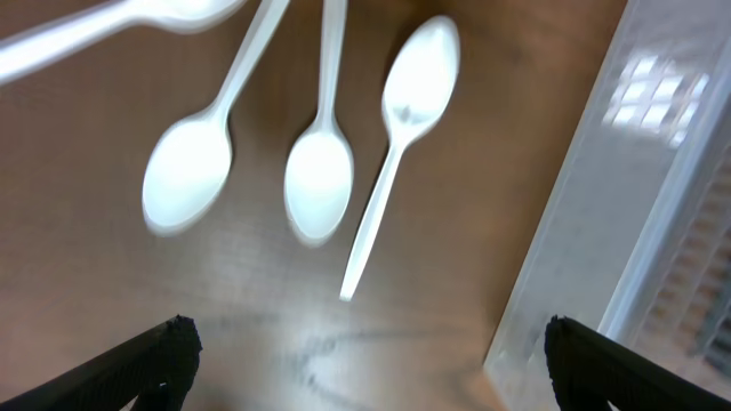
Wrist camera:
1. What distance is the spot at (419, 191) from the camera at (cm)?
23
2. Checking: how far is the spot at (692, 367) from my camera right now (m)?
0.31
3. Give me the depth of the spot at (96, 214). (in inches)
8
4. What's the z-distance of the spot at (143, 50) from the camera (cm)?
19
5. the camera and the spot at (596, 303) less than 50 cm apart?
yes
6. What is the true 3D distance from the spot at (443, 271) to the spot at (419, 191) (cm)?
6
